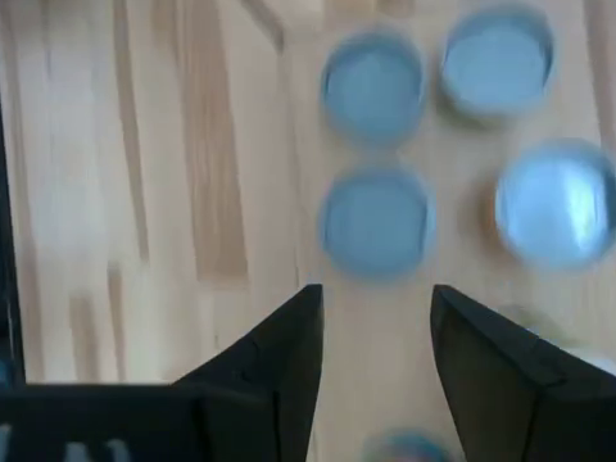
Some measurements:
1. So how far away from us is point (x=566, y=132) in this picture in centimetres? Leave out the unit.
24.9
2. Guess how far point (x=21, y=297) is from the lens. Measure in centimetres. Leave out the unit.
40.7
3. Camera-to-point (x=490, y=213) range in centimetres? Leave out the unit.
25.9
